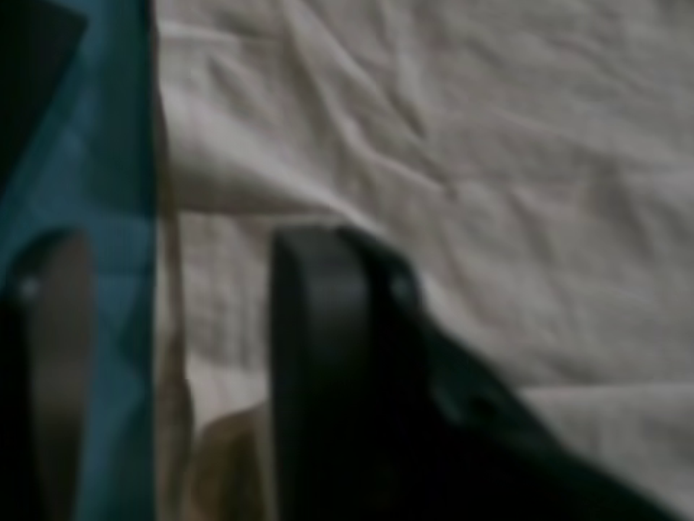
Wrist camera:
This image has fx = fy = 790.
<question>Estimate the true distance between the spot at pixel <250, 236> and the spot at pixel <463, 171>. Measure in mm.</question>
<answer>74 millimetres.</answer>
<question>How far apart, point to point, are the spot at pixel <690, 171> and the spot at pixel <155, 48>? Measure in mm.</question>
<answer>182 millimetres.</answer>
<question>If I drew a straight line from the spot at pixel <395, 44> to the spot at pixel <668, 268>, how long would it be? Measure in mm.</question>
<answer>115 millimetres.</answer>
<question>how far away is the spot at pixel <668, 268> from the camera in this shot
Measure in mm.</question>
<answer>274 millimetres.</answer>
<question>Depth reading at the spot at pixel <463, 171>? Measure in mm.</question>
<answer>274 millimetres.</answer>
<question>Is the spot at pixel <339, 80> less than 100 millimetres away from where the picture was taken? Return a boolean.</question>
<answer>False</answer>
